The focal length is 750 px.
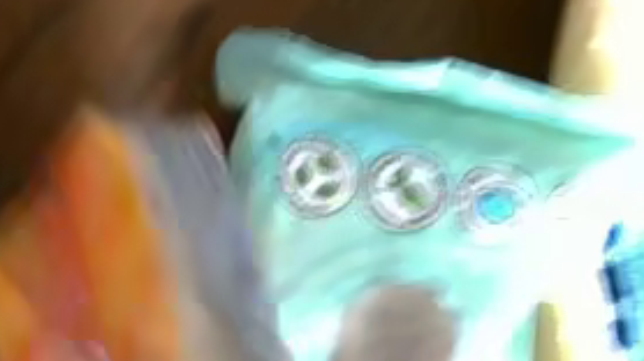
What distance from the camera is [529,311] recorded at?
15.8 centimetres

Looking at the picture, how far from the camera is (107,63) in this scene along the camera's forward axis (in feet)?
0.465

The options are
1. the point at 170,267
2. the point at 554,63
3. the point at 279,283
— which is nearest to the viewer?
the point at 170,267

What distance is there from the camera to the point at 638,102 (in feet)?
0.544

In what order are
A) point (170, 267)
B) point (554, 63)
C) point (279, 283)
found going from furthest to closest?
point (554, 63)
point (279, 283)
point (170, 267)

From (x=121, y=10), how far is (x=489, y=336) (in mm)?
93

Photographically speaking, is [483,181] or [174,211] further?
[483,181]

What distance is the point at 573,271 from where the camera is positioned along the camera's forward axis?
0.161m

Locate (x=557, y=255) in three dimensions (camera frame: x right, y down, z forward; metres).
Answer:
(0.043, 0.014, 0.152)

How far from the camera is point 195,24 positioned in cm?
14.8

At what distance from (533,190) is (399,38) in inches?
1.71

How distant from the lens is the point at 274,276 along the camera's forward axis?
14.1cm

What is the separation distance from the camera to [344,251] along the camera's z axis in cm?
14.2

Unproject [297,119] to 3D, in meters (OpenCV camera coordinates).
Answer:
(-0.005, -0.011, 0.143)

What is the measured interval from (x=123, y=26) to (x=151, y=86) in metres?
0.013

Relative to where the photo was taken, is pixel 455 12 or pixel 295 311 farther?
pixel 455 12

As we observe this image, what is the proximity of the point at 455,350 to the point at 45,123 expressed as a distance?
0.289 feet

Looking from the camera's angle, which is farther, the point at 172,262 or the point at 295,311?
the point at 295,311

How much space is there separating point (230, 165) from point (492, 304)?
2.16 inches

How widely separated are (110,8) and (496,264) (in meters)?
0.087

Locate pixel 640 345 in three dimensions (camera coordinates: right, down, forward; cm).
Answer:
(6.6, 3.5, 17.5)

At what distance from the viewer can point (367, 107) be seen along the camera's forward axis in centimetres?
14.4

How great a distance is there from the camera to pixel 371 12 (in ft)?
0.535
